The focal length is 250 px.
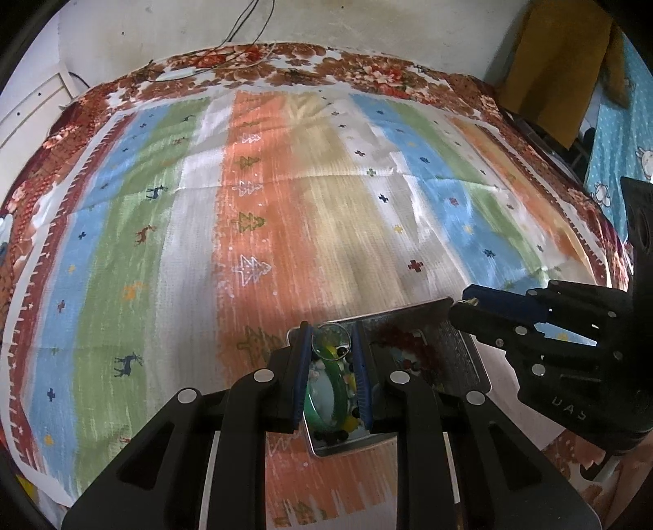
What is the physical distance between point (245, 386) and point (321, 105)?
0.607 meters

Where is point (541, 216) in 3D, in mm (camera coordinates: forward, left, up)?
(454, -527, 132)

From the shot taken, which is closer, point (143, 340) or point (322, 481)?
point (322, 481)

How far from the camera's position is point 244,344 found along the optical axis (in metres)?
0.211

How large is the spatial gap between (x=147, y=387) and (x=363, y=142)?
48.9cm

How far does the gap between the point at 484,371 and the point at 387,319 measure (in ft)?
0.298

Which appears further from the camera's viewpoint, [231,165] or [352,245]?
[231,165]

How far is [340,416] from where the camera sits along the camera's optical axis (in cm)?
18.2

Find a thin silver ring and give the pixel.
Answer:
[331, 341]

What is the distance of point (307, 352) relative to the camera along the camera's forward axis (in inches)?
3.86

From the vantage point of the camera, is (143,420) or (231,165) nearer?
(143,420)

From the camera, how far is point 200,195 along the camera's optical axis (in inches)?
11.84

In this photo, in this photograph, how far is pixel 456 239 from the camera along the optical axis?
13.20 inches

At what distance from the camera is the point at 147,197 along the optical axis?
28.2 centimetres

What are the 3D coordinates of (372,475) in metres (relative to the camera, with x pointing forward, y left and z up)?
(0.158, -0.035, -0.175)

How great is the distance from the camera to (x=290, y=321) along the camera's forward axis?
0.235 m

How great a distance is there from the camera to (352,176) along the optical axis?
1.197ft

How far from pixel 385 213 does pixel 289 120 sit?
29.7 centimetres
